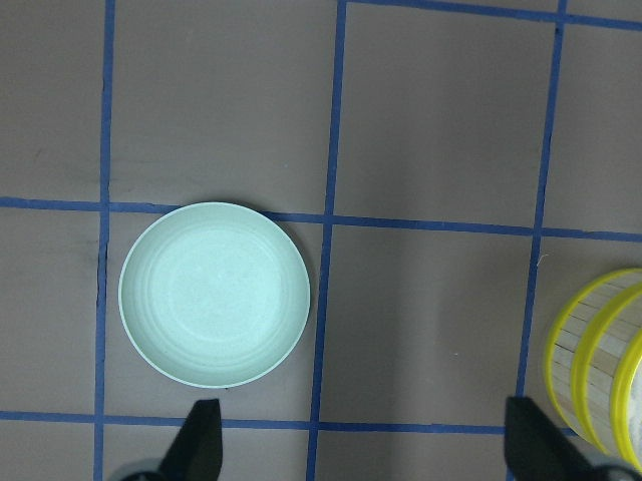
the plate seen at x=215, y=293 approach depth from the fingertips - 352 mm
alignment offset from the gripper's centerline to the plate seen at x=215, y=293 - 133 mm to the left; 36 mm down
